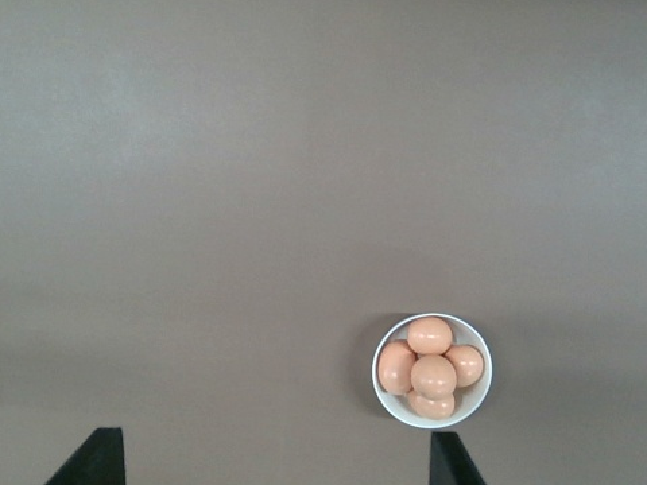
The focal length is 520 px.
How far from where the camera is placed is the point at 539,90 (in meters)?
0.530

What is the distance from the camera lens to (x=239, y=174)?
54.3cm

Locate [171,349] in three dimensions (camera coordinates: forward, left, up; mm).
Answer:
(563, 165, -117)

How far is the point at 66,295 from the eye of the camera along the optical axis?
560 millimetres

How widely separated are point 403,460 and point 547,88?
0.421 meters

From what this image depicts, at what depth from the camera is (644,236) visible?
1.781ft

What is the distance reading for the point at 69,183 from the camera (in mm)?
547

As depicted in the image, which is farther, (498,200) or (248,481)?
(248,481)

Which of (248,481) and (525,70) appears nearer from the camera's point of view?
(525,70)

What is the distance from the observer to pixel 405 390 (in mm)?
513

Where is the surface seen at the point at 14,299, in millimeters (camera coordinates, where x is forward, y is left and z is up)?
(561, 339, -63)

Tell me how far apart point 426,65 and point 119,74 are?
12.35 inches

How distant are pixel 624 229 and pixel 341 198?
0.296 metres

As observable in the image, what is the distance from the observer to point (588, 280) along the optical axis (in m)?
0.548

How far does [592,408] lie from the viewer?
56.1 cm

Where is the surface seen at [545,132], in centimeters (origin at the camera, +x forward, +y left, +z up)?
(53.4, -22.5, 11.2)

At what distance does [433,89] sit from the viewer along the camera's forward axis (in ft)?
1.743

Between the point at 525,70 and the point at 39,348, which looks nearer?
the point at 525,70

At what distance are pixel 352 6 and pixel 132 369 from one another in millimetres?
448

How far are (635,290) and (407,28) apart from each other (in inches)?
14.19

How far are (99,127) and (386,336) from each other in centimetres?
37.0
